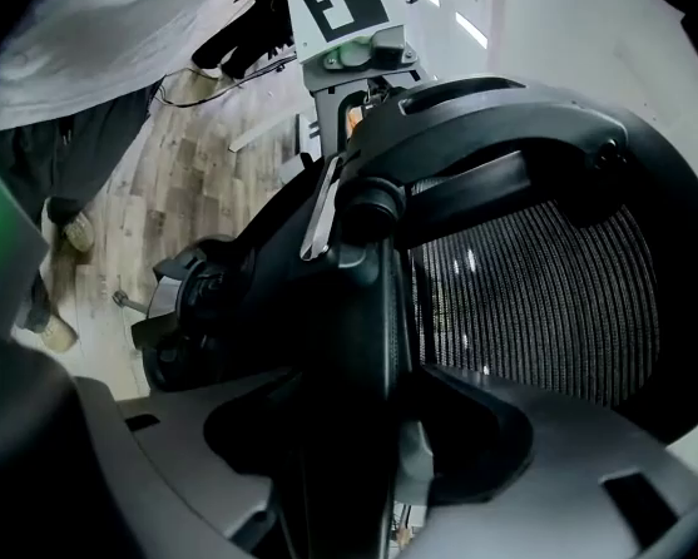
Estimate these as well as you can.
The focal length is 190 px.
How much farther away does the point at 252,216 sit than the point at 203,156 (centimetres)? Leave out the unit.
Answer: 43.3
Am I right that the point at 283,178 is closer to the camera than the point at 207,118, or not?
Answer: nope
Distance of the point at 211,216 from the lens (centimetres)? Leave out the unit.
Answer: 115.0
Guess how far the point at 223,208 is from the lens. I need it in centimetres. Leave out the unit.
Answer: 125.0
